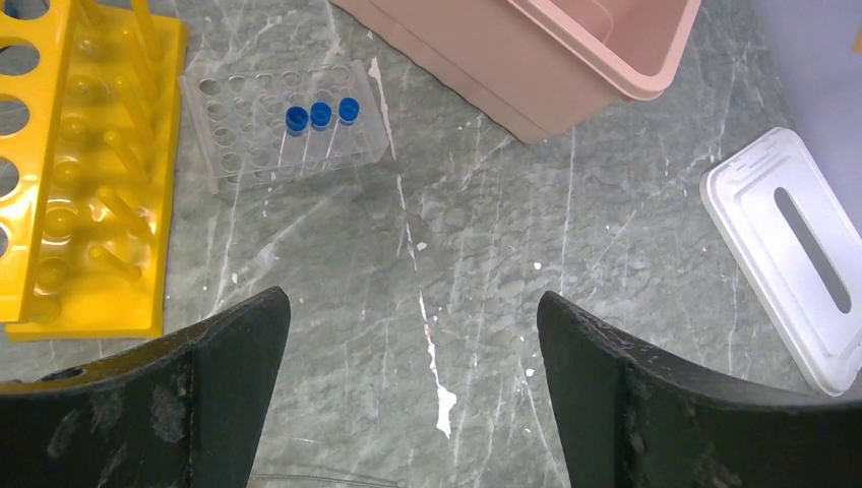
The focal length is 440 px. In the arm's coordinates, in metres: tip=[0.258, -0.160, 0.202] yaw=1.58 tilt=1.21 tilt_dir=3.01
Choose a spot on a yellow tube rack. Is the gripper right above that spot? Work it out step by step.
Yellow tube rack: pixel (84, 208)
Going straight down, the gripper lands at: (326, 341)
Offset right in the picture ≈ -0.160 m
Offset up in the picture ≈ 0.073 m
Picture right, in the arm's axes = (cos(yaw), sin(yaw)) = (cos(1.58), sin(1.58)) = (-0.009, 1.000)
Picture up, in the arm's axes = (-sin(yaw), cos(yaw)) = (-1.000, -0.009)
Move = offset right × picture right + offset up × picture up = -0.160 × (-0.009, 1.000) + 0.073 × (-1.000, -0.009) = (-0.072, -0.161) m
New position = tip + move = (0.258, -0.160) + (-0.072, -0.161) = (0.186, -0.321) m
Distance to move = √((-0.072)² + (-0.161)²) = 0.176 m
Lined up (within 0.02 m)? 0.176 ≥ 0.02, so no
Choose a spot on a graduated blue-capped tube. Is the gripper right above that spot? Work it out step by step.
Graduated blue-capped tube: pixel (349, 106)
Going straight down, the gripper lands at: (326, 341)
Offset right in the picture ≈ -0.011 m, ignoring height (the point only appears right of the landing spot because of the viewpoint)
Offset up in the picture ≈ 0.140 m
Picture right, in the arm's axes = (cos(yaw), sin(yaw)) = (cos(1.58), sin(1.58)) = (-0.009, 1.000)
Picture up, in the arm's axes = (-sin(yaw), cos(yaw)) = (-1.000, -0.009)
Move = offset right × picture right + offset up × picture up = -0.011 × (-0.009, 1.000) + 0.140 × (-1.000, -0.009) = (-0.140, -0.012) m
New position = tip + move = (0.258, -0.160) + (-0.140, -0.012) = (0.118, -0.172) m
Distance to move = √((-0.140)² + (-0.012)²) = 0.141 m
Lined up (within 0.02 m)? 0.141 ≥ 0.02, so no
